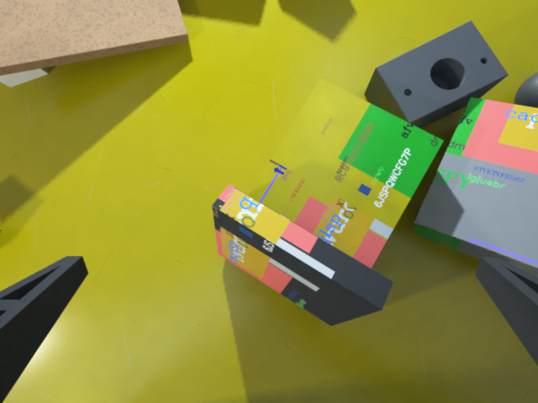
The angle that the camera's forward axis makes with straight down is 10°.
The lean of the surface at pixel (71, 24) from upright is 77°.
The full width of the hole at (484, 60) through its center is 0.2 inches.
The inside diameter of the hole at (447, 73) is 1.0 inches.
